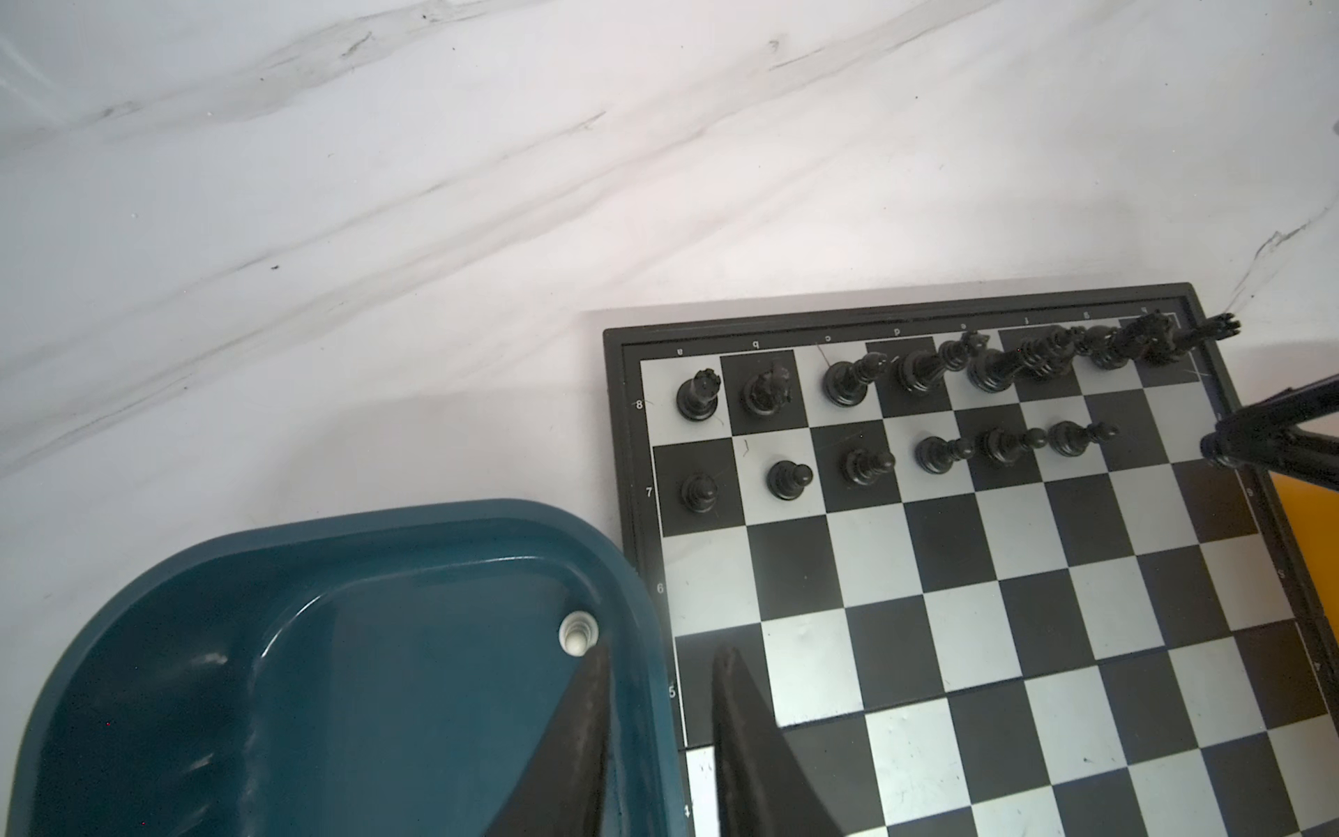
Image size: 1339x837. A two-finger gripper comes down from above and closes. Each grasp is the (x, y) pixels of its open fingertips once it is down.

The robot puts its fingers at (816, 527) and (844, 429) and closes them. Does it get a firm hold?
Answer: No

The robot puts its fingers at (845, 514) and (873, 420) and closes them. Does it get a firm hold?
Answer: Yes

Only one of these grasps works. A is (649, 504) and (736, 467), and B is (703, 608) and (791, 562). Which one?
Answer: A

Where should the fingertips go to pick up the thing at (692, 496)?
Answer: [[679, 453], [717, 538]]

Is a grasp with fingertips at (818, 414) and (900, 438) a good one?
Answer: No

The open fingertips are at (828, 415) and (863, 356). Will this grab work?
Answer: Yes

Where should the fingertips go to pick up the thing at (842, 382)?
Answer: [[809, 330], [886, 435]]

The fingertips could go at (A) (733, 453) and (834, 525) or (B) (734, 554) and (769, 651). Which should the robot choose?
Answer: A

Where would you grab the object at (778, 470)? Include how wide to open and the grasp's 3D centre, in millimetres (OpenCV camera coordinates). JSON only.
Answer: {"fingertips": [[771, 437], [801, 526]], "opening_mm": 36, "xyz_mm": [52, 29, 197]}

